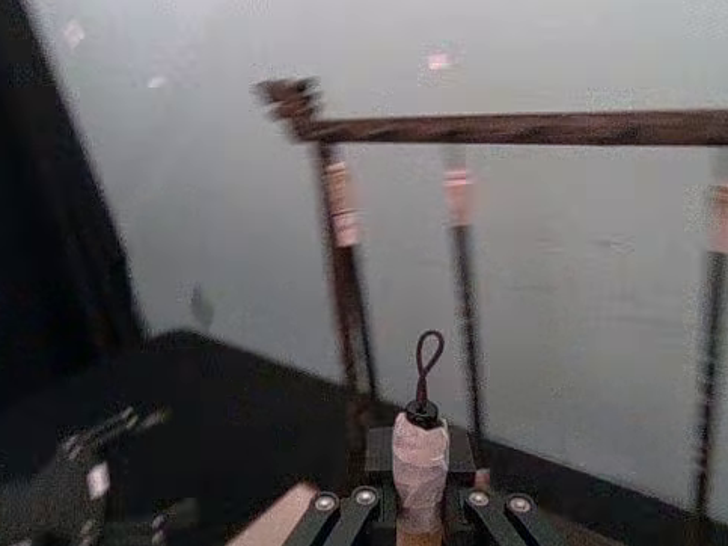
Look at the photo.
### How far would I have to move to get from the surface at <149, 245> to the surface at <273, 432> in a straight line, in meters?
roughly 0.417m

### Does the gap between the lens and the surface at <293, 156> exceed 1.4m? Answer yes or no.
no

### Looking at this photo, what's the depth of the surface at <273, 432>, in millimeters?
It's roughly 667mm from the lens.

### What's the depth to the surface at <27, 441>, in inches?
Its depth is about 29.1in.

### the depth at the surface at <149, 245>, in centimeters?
About 93.5cm.

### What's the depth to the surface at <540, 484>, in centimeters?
52.7cm.

